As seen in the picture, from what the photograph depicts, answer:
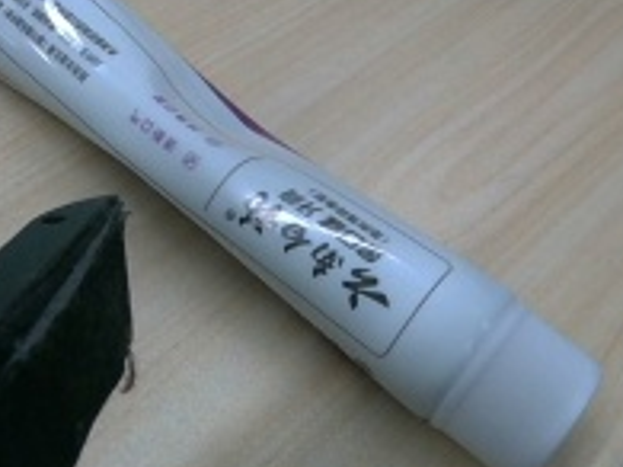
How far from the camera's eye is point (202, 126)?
14.3 centimetres

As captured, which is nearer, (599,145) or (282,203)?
(282,203)

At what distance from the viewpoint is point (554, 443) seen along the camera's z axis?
0.398ft

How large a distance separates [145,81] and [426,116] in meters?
0.076

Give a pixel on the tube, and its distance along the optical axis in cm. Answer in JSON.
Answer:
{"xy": [244, 183], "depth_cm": 13.4}

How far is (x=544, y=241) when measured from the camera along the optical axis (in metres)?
0.165

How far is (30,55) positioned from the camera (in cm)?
16.2

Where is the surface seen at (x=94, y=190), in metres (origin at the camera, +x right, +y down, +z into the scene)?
(-0.052, -0.010, 0.166)

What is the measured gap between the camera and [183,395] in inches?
5.52

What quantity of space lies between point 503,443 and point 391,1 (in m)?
0.137

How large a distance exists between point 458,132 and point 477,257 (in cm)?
3.8

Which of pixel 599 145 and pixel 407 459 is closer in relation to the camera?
pixel 407 459

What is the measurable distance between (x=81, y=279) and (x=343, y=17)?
145 mm

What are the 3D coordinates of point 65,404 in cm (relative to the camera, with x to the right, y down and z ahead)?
(-2.8, 1.9, 8.0)

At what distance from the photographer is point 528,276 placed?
15.9 cm

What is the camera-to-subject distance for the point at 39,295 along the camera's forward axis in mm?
75

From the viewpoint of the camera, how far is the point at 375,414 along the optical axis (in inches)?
5.53

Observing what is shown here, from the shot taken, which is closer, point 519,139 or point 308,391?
point 308,391
